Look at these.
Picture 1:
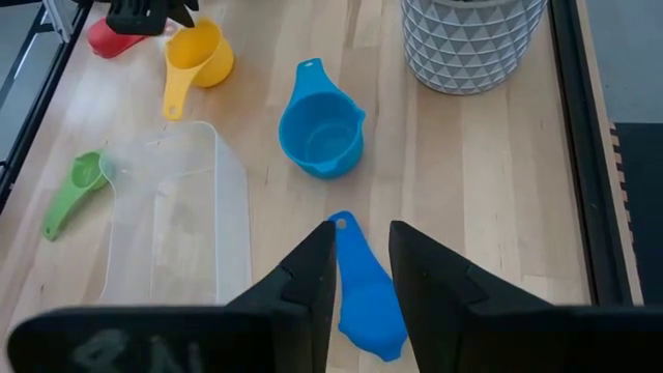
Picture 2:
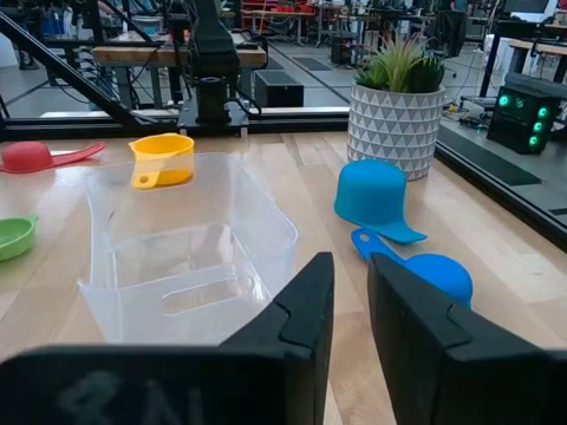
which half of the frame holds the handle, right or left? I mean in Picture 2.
Right.
